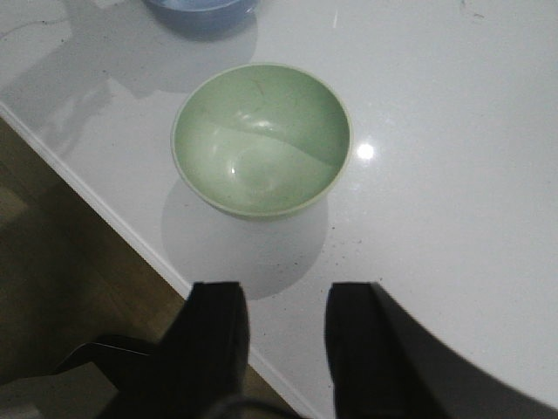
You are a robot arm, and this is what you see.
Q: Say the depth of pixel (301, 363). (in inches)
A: It's about 12.1 inches away.
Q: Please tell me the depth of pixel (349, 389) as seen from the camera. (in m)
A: About 0.081 meters from the camera.
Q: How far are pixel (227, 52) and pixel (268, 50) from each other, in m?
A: That's roughly 0.040 meters.
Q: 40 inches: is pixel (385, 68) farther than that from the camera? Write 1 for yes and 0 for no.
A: 0
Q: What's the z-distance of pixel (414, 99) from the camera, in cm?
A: Pixel (414, 99) sits about 40.5 centimeters away.
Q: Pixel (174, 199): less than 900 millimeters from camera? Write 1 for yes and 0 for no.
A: 1
